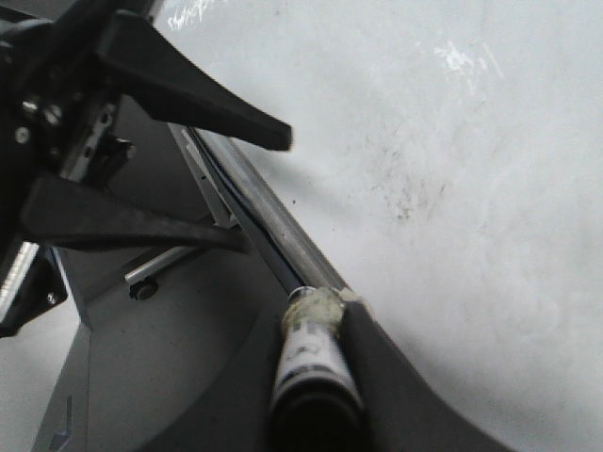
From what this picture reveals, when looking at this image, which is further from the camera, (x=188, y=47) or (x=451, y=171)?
(x=188, y=47)

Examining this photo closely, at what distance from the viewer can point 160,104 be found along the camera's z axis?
178 millimetres

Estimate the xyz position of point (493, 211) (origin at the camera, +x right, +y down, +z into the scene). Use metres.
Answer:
(0.080, -0.002, 0.198)

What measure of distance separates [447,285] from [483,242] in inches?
1.07

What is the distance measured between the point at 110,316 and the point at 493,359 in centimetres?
137.8

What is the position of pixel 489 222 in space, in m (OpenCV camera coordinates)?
(0.079, 0.003, 0.200)

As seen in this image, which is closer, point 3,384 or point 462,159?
point 462,159

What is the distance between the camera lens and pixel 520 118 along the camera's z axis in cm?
18.9

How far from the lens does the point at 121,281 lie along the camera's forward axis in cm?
134.6

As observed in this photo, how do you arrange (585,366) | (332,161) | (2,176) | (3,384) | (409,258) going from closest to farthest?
(2,176) < (585,366) < (409,258) < (332,161) < (3,384)

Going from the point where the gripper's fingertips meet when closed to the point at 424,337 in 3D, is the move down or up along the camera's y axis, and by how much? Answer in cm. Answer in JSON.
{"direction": "down", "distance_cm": 2.7}

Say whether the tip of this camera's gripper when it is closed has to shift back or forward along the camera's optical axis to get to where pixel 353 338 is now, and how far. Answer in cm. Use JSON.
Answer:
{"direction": "back", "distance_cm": 2.6}

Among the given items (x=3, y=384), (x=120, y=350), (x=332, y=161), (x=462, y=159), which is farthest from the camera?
(x=120, y=350)

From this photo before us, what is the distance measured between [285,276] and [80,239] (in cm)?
16.0

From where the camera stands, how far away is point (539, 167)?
0.18 meters

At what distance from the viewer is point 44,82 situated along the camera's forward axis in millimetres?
154

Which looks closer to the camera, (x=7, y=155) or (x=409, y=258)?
(x=7, y=155)

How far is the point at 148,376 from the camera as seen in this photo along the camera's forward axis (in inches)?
50.53

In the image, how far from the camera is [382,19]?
0.24 m

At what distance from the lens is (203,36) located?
0.37 m

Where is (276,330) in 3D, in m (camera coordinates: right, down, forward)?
(-0.006, 0.024, 0.096)

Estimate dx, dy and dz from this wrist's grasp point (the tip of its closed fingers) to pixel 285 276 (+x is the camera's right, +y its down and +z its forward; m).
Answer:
(-0.013, 0.007, 0.177)

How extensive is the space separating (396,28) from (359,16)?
2.8 centimetres

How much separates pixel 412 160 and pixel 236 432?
0.18m

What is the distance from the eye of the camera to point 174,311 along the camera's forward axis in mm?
1302

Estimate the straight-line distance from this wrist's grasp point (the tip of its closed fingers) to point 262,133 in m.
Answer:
0.08

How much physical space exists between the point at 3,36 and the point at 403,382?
0.16 metres
